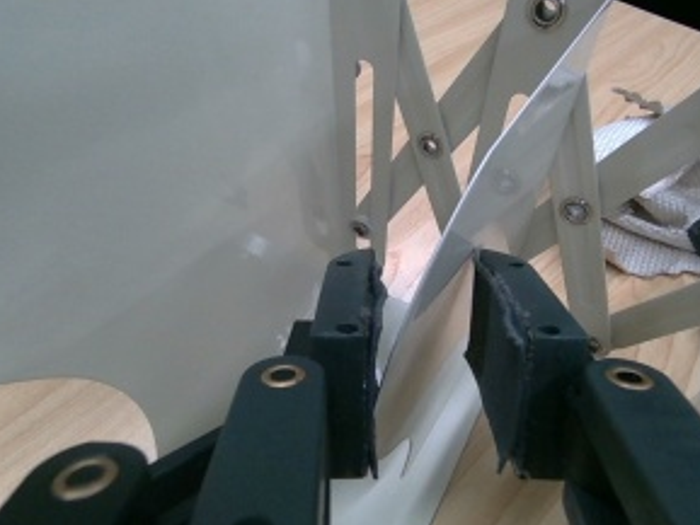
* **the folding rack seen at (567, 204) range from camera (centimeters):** 15.8
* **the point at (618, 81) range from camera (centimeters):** 36.1
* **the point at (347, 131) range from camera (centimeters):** 18.0
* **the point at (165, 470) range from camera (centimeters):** 6.2
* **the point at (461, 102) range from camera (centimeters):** 16.4
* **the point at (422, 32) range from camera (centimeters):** 40.4
